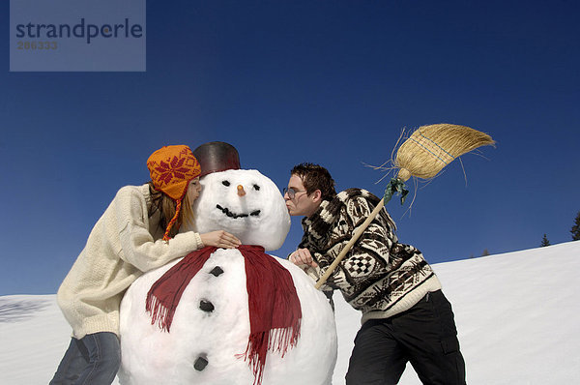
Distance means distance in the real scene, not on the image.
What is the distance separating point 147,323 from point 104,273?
1.14ft

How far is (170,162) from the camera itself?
2.31m

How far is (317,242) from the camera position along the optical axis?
2.79m

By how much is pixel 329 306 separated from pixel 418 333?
649 mm

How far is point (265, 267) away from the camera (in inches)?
89.0

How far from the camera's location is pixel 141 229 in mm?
2223

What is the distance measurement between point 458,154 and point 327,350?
144 centimetres

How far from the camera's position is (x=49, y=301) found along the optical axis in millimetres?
11656

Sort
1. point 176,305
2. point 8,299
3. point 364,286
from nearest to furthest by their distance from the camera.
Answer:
point 176,305
point 364,286
point 8,299

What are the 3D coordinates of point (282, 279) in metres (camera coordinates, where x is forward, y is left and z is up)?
(2.26, 0.03, -0.40)

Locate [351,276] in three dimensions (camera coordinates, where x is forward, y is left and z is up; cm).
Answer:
(247, -31, -42)

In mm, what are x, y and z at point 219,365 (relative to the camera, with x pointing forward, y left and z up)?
(2045, 291, -715)

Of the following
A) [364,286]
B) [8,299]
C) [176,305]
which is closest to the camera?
[176,305]

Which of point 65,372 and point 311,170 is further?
point 311,170

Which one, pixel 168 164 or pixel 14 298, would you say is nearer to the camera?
pixel 168 164

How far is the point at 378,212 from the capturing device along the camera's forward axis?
267cm

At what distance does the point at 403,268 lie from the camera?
8.90ft

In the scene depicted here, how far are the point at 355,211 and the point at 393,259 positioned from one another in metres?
0.35

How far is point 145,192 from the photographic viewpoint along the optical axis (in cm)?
238

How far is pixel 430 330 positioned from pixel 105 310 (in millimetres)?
1687

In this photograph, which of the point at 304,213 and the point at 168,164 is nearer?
the point at 168,164

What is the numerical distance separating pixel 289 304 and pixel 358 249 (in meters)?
0.54

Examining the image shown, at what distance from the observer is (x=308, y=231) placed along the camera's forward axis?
2811 mm
